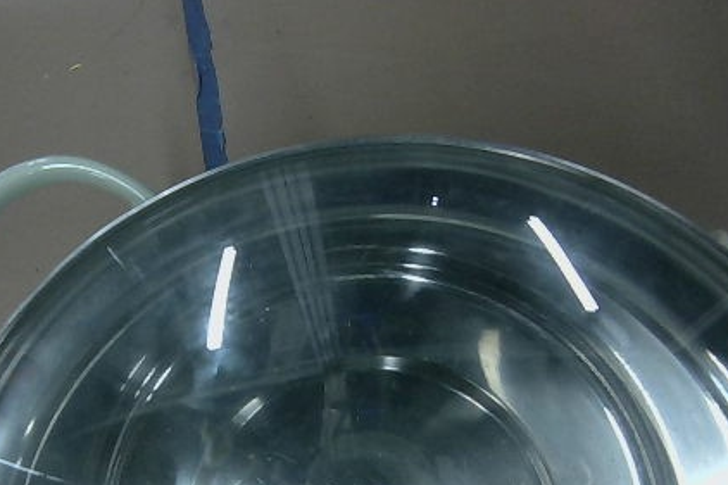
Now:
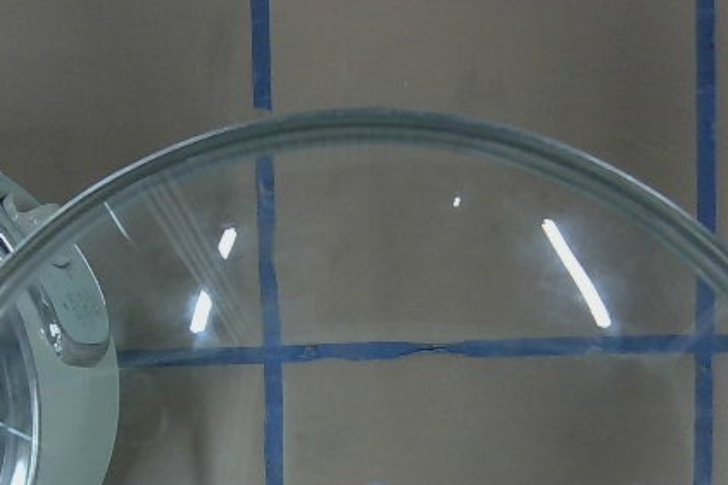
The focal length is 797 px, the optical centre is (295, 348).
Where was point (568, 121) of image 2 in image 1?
out of view
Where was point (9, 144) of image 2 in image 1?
hidden
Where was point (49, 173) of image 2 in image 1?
hidden
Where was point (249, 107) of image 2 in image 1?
out of view
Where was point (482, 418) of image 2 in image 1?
out of view
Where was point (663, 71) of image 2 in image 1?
out of view
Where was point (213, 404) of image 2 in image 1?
out of view
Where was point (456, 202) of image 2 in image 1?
out of view
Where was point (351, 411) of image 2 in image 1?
out of view
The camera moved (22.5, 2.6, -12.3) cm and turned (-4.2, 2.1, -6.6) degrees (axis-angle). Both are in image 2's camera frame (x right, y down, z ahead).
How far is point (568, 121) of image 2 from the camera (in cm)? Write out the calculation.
Match in image 1: out of view, so can't triangulate
Depth ≈ 42.5 cm
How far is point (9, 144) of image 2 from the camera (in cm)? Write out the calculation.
Match in image 1: hidden, so can't triangulate
Depth ≈ 44.2 cm
